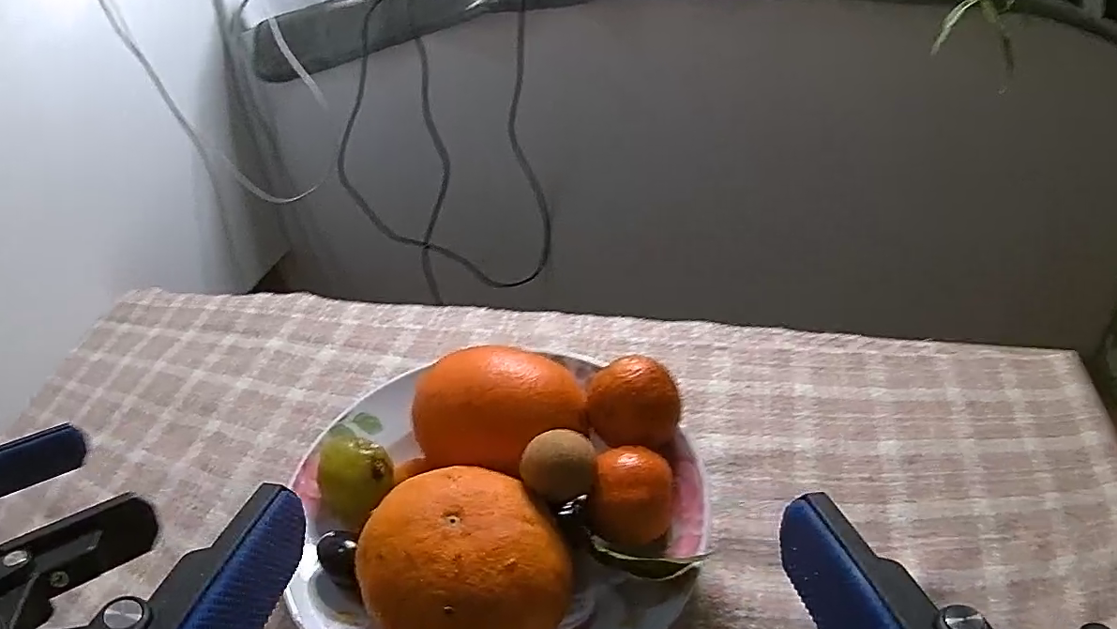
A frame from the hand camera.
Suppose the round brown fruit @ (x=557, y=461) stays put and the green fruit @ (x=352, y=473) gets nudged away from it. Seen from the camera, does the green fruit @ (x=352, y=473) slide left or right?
left
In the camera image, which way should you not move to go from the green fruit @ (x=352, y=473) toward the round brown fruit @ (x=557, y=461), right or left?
left
